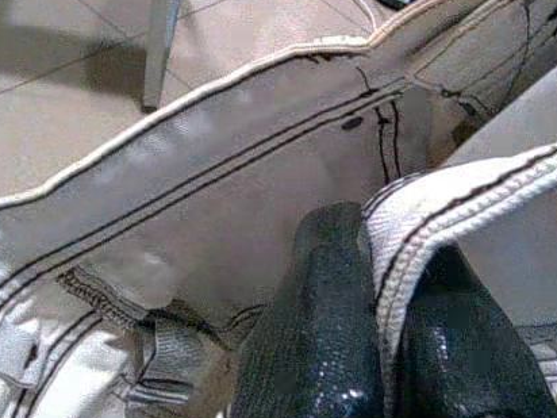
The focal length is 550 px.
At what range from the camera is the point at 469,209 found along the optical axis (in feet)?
0.210

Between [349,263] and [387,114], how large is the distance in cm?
8.6

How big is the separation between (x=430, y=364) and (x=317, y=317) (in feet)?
0.043

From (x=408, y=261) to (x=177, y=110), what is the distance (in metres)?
0.085

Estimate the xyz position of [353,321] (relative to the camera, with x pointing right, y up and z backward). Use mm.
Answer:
(8, -12, -61)

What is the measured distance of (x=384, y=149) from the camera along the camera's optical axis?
151 mm

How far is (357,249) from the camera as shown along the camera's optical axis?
7.0 centimetres

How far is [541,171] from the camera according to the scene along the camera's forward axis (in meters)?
0.062

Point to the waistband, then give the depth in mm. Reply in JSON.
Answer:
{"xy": [426, 225], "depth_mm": 66}

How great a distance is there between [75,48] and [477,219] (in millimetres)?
1144

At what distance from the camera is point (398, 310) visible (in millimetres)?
64

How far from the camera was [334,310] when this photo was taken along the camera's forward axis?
0.061 m

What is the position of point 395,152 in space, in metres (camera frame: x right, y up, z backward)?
(0.033, 0.016, -0.152)

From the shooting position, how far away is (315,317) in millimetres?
61

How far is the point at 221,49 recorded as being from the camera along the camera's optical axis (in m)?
1.186
